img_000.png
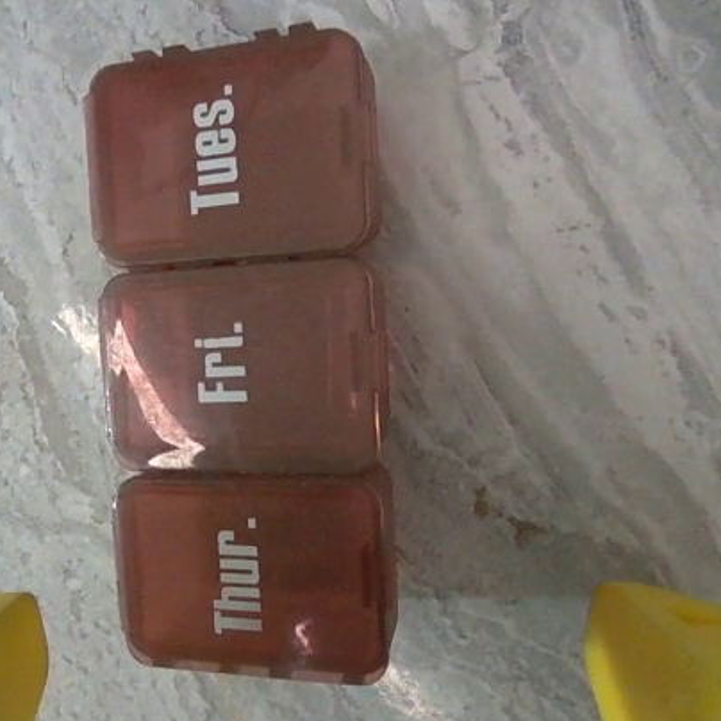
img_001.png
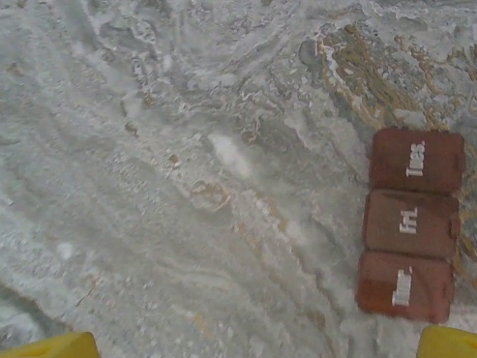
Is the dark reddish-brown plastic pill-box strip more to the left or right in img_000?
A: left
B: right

A

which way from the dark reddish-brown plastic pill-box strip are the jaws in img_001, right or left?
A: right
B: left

B

